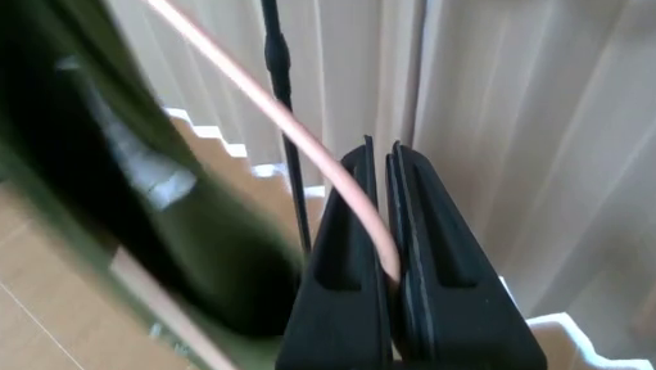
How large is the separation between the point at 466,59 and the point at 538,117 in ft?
0.500

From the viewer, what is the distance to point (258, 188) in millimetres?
1383

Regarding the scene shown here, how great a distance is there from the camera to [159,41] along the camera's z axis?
110.4 centimetres

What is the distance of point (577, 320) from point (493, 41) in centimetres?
81.6

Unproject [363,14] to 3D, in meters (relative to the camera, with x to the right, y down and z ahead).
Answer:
(0.062, -0.282, 0.690)

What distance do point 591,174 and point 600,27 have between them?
29.4 centimetres

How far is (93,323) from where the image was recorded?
1.179 m

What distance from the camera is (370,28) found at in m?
0.709

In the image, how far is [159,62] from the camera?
118.1cm

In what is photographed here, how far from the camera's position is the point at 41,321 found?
3.913 feet

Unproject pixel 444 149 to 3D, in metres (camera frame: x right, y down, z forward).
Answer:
(0.238, -0.070, 0.831)

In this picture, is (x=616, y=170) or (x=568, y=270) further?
(x=568, y=270)

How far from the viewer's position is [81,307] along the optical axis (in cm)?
120.7

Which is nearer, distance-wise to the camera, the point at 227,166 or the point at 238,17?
the point at 238,17

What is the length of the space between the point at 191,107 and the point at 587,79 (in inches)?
41.57

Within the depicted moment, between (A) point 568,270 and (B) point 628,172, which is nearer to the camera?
(B) point 628,172

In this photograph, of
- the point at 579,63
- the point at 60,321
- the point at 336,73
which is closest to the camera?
the point at 579,63

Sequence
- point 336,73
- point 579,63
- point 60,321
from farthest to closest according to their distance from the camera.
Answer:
point 60,321 → point 336,73 → point 579,63

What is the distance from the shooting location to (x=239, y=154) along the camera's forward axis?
1342 millimetres

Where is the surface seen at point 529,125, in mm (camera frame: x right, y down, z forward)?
(343, -101, 689)

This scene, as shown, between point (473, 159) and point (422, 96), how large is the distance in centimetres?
17.8

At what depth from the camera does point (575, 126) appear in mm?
653

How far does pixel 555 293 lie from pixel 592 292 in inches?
3.72
